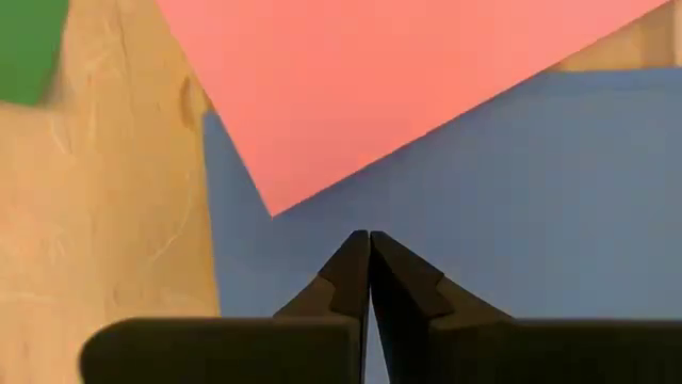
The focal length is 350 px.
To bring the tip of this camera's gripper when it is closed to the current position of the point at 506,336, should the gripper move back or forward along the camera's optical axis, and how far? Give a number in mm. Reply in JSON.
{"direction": "back", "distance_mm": 72}

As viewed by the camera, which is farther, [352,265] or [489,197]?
[489,197]

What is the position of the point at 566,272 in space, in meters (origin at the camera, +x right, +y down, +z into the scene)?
(0.088, 0.031, 0.133)

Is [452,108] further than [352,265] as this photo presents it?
Yes

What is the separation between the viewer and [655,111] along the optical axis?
13.1 centimetres

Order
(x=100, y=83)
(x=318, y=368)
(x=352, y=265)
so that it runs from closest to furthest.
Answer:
(x=318, y=368) < (x=352, y=265) < (x=100, y=83)

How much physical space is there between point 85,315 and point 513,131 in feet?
0.545

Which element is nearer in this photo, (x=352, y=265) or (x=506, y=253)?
(x=352, y=265)

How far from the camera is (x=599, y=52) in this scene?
127 mm

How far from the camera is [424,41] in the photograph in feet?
0.397

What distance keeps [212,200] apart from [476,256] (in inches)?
3.88

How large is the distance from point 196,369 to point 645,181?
0.167 metres

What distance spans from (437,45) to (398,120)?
30 millimetres

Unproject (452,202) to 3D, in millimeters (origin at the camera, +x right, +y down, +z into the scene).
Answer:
(41, 3, 127)

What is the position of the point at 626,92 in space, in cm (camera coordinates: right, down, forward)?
(10.8, -3.8, 12.9)

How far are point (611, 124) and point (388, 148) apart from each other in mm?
87

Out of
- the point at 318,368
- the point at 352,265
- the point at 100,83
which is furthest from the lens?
the point at 100,83

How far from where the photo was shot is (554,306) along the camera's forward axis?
134 millimetres

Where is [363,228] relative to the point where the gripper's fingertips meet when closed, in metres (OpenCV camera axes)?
(-0.002, -0.006, 0.017)

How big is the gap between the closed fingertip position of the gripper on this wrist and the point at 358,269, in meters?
0.033

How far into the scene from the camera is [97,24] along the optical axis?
11.3cm

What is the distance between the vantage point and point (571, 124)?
0.422 feet

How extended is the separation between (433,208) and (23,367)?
0.506ft

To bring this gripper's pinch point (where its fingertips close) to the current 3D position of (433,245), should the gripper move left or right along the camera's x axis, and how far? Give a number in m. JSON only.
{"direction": "right", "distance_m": 0.024}

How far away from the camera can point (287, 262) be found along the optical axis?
12.4 cm

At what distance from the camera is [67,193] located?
0.382 ft

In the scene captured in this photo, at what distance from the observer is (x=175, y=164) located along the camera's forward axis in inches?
4.67
